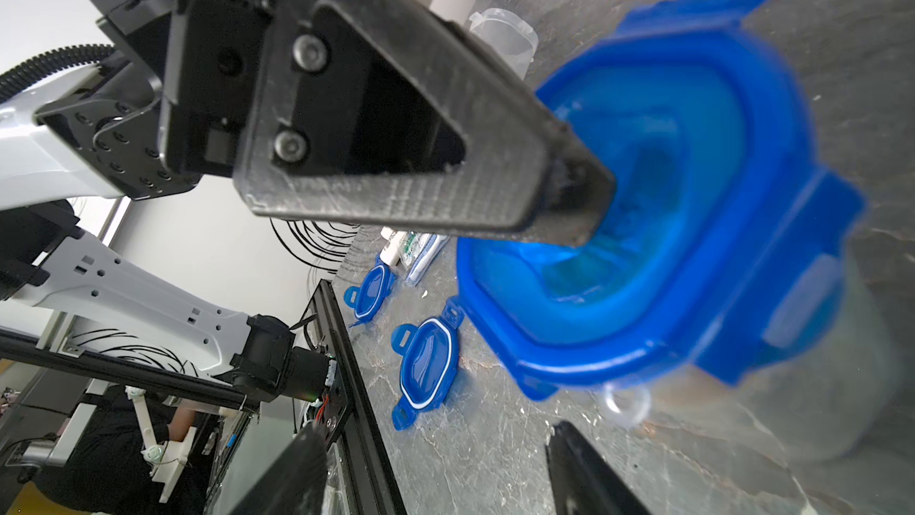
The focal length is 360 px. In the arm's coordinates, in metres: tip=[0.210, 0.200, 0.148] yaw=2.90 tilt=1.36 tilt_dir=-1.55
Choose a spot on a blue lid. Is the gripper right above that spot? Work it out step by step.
Blue lid: at (704, 277)
Where the gripper would land: (685, 511)
Error right in the picture: about 0.072 m
Error up in the picture: about 0.009 m
Picture right, in the arm's axes = (cos(yaw), sin(yaw)) = (cos(2.90), sin(2.90)) = (-0.971, 0.239)
Picture up, in the arm's axes = (-sin(yaw), cos(yaw)) = (-0.239, -0.971)
Move = error right * picture right + error up * picture up = 0.072 * (-0.971, 0.239) + 0.009 * (-0.239, -0.971) = (-0.072, 0.008) m
Goal = tip + move = (0.210, 0.200) + (-0.072, 0.008) = (0.138, 0.208) m
Distance to move = sqrt((-0.072)^2 + 0.008^2) = 0.072 m
Lined up (within 0.02 m)? 0.072 >= 0.02, so no
